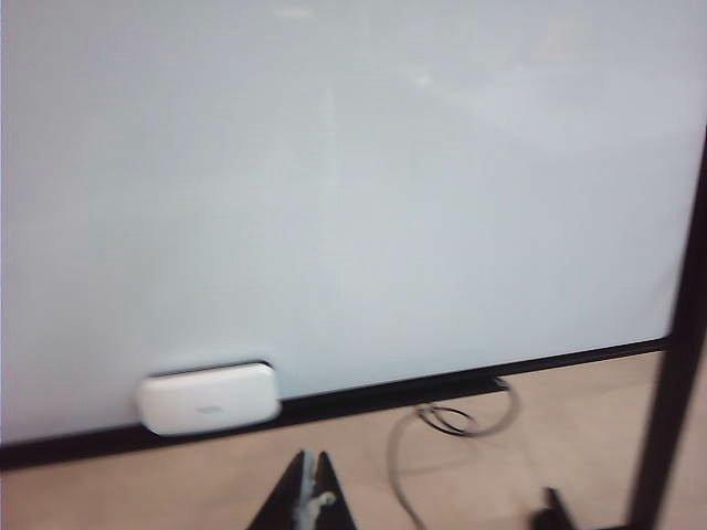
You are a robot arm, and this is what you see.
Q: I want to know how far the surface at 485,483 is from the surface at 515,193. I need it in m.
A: Approximately 0.958 m.
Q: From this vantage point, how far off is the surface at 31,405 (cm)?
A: Around 50.8 cm.
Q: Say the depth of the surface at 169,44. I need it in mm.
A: Approximately 380 mm.
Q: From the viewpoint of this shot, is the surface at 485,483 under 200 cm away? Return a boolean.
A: True
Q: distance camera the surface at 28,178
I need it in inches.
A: Looks like 16.2 in.
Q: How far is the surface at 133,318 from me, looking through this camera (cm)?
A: Looks like 47.6 cm.
